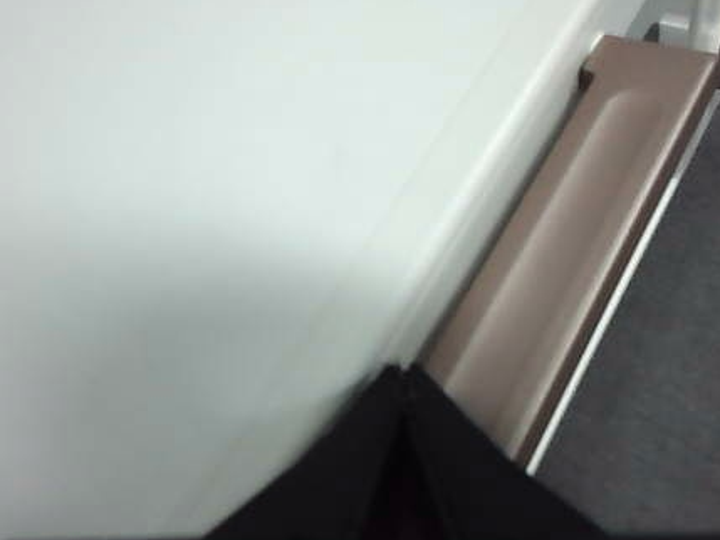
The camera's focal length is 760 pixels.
(1) Not the pixel distance, the real one: how far is the beige handle @ (576, 264) from point (507, 472) (centimeters)?
Solution: 6.2
(2) Okay, point (544, 465) versus the beige handle @ (576, 264): which one's closer to the camera?
Solution: beige handle @ (576, 264)
(3) I want to know how far point (507, 472) is from the camera. (Unit: centimeters)
Solution: 9.2
(4) What's the spatial distance between point (610, 269) and point (677, 138) (centimeters)?
Solution: 3.4
(5) Let me know the depth of point (677, 138). (Unit: centimeters)
Solution: 15.2
(6) Please tell me the depth of point (408, 347) as seen from the camera. (Unit: centimeters)
Solution: 14.1
